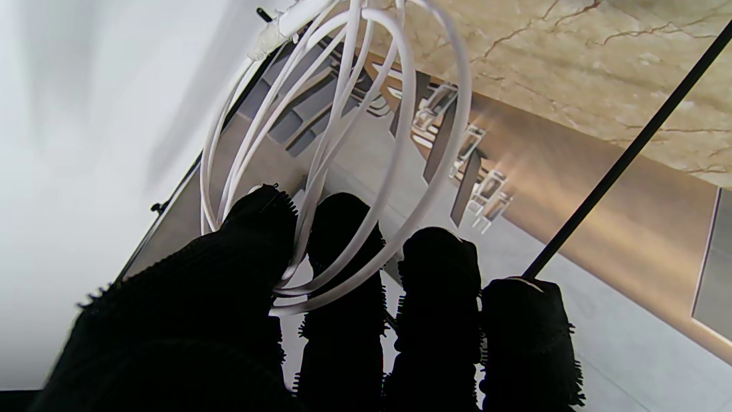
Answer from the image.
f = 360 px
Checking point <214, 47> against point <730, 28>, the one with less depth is point <730, 28>.
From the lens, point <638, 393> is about 39.8cm away.
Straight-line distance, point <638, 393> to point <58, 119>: 151.0cm.
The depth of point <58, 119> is 108.5cm.
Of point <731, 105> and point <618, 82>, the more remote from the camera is point <618, 82>.
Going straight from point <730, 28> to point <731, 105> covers 17.0cm.
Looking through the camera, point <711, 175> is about 36.5cm away.
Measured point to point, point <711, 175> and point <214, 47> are 140.2cm apart.
